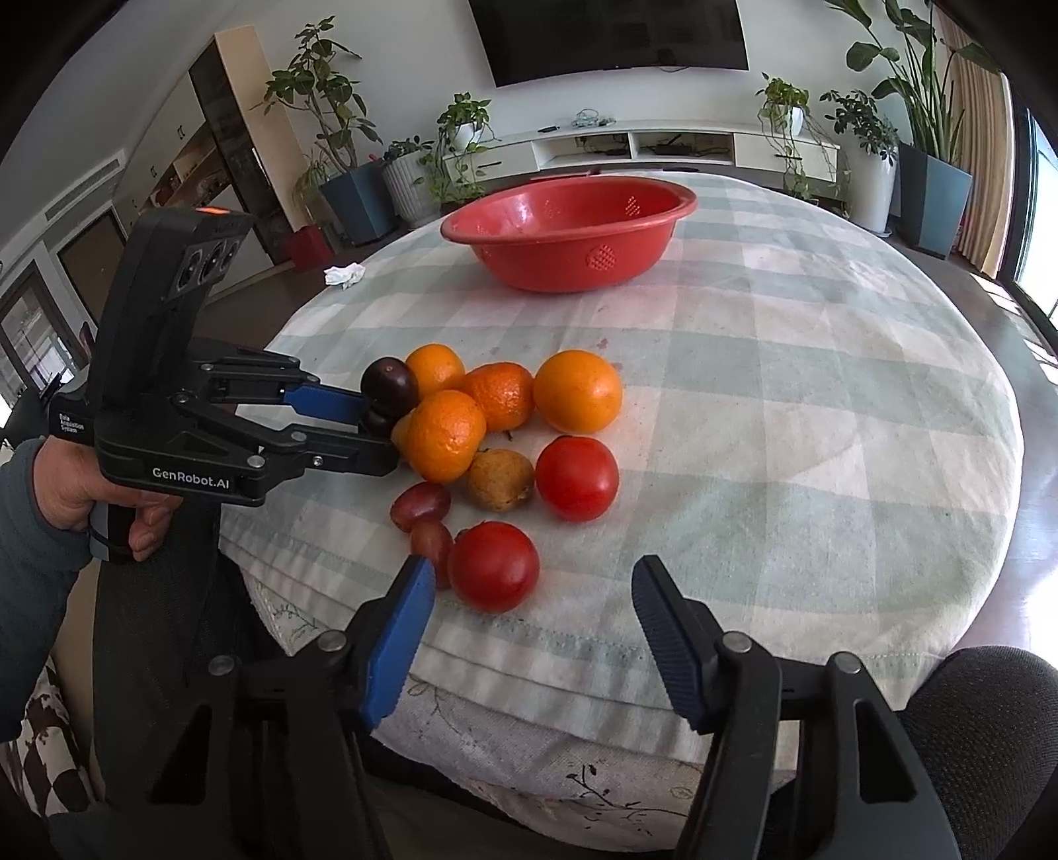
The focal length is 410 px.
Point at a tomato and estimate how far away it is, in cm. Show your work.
Position in the image: (578, 479)
Edges: (577, 436), (577, 521)
Size in pixels = 521 - 436 = 85 px
Real size: about 3.2 cm
Distance = focal length * real size / size in pixels = 410 * 3.2 / 85 = 15.4 cm
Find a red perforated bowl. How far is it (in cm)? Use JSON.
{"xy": [570, 234], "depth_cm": 19.9}
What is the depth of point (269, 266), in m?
2.718
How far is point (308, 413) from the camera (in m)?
0.197
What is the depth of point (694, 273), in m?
0.263
